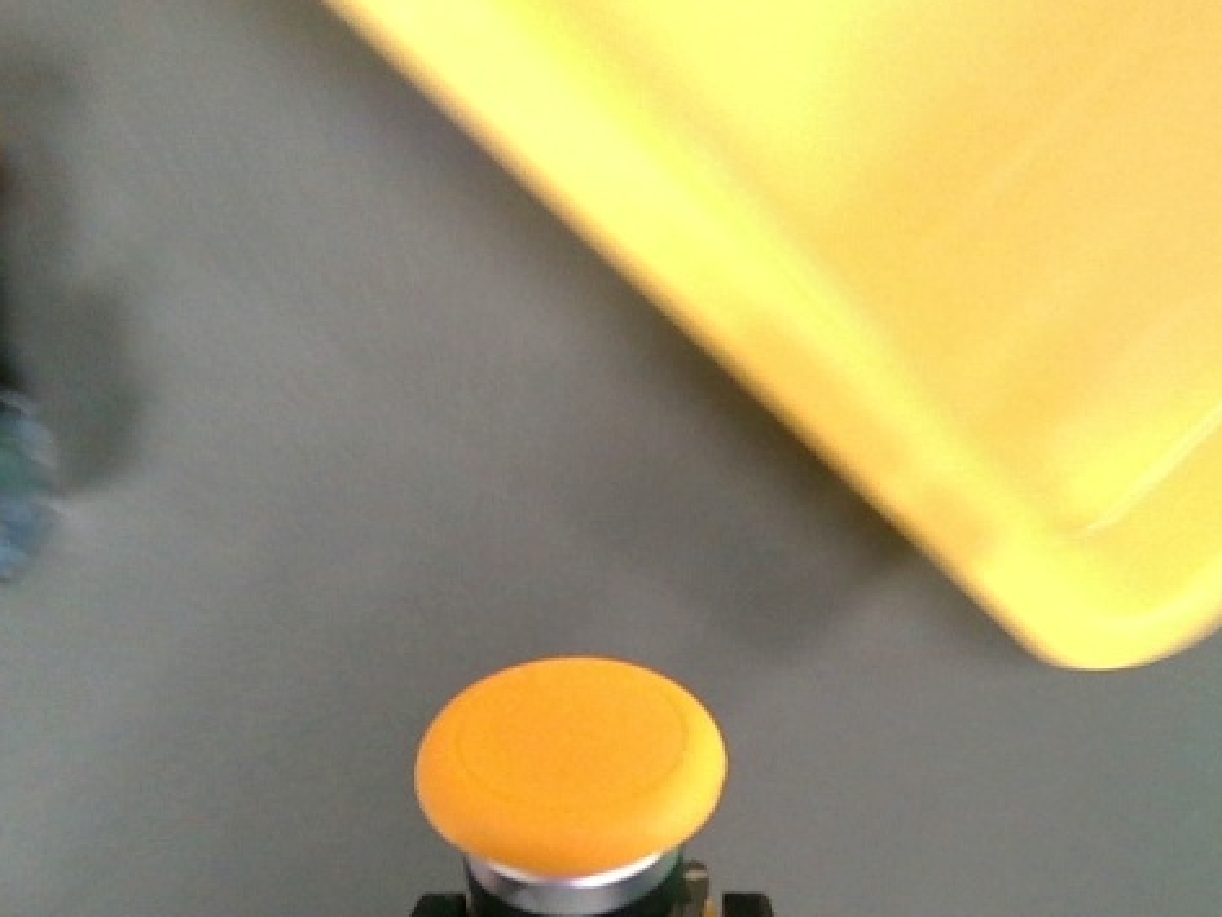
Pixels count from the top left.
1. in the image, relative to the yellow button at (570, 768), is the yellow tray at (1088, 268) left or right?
right
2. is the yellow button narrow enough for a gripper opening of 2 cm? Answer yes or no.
No.
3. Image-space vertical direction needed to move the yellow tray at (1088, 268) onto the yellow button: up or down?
down
